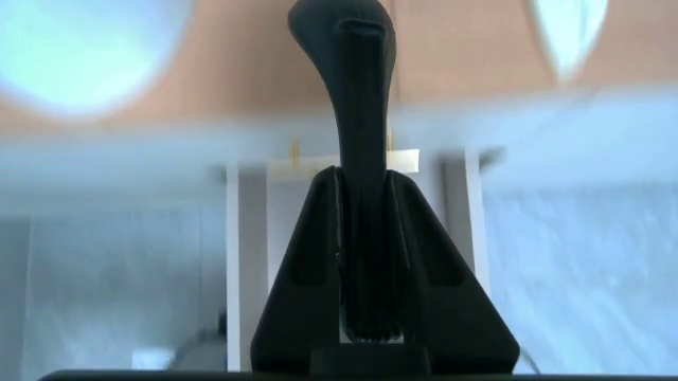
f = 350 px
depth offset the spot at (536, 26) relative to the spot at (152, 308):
-85 cm
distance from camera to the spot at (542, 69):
23 cm
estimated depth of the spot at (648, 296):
87 cm
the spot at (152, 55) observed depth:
22 cm
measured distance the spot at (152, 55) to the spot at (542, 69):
25 cm
